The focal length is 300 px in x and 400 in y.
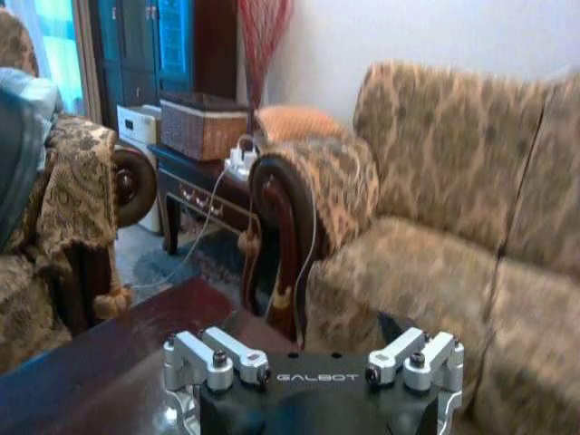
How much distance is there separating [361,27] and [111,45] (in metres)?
2.243

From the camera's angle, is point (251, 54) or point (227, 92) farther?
point (227, 92)

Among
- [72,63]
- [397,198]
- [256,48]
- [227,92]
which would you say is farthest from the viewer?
[72,63]

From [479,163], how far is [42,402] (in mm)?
1422

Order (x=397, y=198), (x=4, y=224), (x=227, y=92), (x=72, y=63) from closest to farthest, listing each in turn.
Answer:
1. (x=4, y=224)
2. (x=397, y=198)
3. (x=227, y=92)
4. (x=72, y=63)

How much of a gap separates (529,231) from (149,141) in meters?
1.986

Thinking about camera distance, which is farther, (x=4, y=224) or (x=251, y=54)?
(x=251, y=54)

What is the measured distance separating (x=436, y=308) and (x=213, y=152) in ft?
3.863

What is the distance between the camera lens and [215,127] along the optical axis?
1.510m

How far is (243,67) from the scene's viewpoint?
91.00 inches

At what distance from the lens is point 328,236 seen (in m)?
1.041

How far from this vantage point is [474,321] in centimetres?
81.3

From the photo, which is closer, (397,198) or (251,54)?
(397,198)

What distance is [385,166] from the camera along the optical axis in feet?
4.603

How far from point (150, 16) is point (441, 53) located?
2024 millimetres

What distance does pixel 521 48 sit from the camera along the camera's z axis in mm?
1318

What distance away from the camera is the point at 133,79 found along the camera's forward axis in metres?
2.507

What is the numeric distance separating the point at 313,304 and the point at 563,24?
4.485ft

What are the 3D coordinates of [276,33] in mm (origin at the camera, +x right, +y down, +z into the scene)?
(-105, -946, 1957)

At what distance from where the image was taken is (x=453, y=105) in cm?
125.0

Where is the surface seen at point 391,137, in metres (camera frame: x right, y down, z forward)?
(0.465, -0.306, 1.392)

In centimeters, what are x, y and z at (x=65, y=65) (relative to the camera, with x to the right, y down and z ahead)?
(-212.3, -110.8, 273.5)

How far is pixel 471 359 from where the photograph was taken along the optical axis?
744mm
